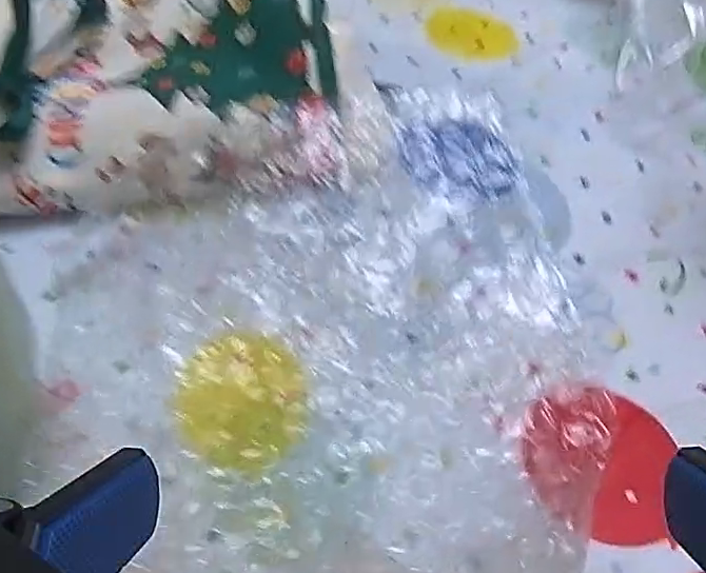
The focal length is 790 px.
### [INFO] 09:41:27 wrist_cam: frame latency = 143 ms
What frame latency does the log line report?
143 ms

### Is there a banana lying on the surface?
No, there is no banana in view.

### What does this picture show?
A sheet of clear, shiny bubble wrap or similar plastic lies on a white surface with colourful dots, next to a festive printed fabric item, with gripper fingers at the bottom edges.

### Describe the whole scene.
A crinkled, transparent plastic sheet that looks like bubble wrap covers much of a white surface patterned with large coloured circles and small confetti-like specks. At the upper left is a cream fabric item with a green tree-like print and small red details. Two dark blue and black gripper fingers reach in at the lower corners, and the image is slightly blurred.

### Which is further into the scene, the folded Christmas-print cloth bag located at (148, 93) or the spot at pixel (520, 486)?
folded Christmas-print cloth bag located at (148, 93)

